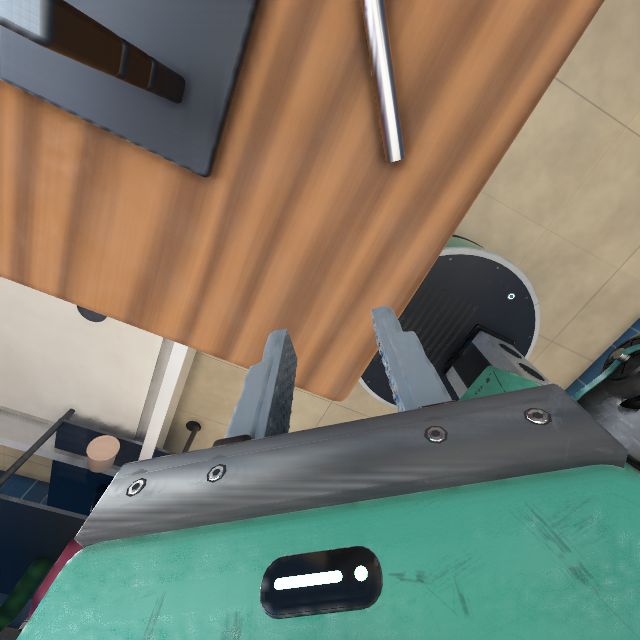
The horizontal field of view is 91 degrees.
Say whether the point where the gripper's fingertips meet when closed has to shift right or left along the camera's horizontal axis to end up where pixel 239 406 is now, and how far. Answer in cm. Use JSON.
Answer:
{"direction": "left", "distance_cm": 3.6}

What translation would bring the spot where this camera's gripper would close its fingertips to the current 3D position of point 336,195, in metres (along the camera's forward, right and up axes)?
(0.109, 0.008, 0.116)

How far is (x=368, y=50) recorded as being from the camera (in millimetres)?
222

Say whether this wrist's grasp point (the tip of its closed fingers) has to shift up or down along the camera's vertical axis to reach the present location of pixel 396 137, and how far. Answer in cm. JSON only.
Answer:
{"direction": "up", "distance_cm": 14.8}

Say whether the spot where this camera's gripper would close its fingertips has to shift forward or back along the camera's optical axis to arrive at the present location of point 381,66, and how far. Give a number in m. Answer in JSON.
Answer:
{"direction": "forward", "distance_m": 0.057}

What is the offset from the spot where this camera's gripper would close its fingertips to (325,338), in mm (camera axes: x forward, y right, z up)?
(172, -1, -12)

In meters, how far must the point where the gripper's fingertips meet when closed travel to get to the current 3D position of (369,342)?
0.18

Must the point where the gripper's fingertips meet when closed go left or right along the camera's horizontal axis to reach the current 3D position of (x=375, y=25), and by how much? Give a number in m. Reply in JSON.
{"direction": "right", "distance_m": 0.031}

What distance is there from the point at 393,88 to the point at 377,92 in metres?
0.01

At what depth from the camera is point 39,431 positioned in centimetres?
128.8

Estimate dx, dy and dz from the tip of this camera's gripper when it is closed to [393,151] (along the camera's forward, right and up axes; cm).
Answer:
(8.0, 5.1, 13.9)

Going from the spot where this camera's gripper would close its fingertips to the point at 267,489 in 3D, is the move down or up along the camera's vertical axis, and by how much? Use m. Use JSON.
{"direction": "down", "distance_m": 0.028}

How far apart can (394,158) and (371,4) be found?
3.69 inches

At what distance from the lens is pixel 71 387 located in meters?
1.21

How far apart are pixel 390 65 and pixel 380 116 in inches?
1.20

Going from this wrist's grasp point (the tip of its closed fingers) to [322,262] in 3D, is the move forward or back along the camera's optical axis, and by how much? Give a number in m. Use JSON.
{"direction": "forward", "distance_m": 0.135}

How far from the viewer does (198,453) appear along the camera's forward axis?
0.08 meters

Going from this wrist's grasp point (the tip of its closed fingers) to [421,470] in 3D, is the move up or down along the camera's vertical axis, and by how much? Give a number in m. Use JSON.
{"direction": "down", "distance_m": 0.021}

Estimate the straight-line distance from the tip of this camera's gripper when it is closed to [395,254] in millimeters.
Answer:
162

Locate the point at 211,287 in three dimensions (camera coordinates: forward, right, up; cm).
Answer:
(31.1, -10.8, 3.2)
